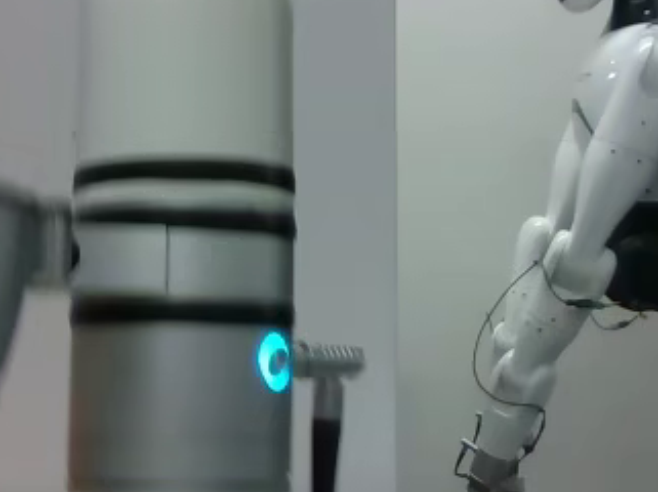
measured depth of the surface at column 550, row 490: 2.6m.
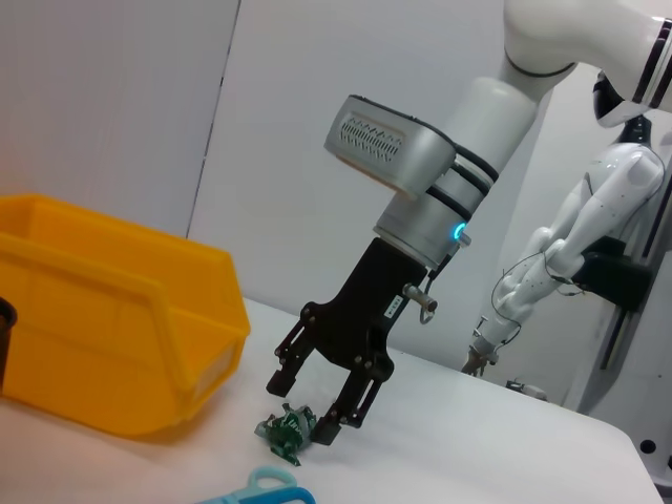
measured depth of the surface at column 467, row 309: 0.8m.
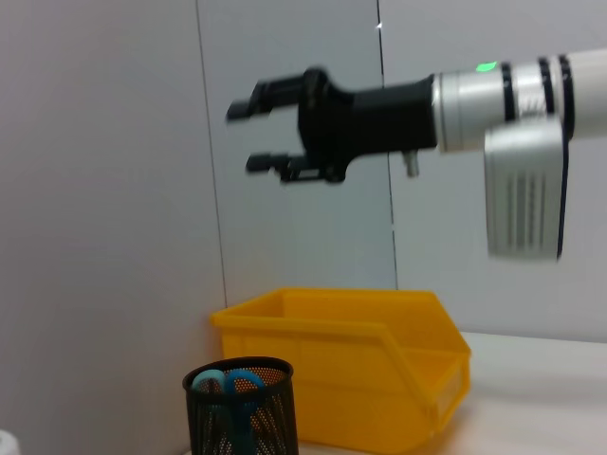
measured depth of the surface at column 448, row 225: 0.9m.
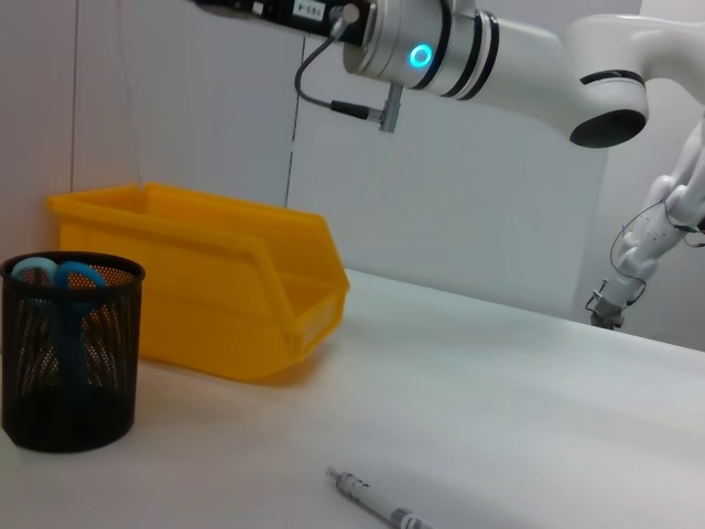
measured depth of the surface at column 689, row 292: 2.4m.
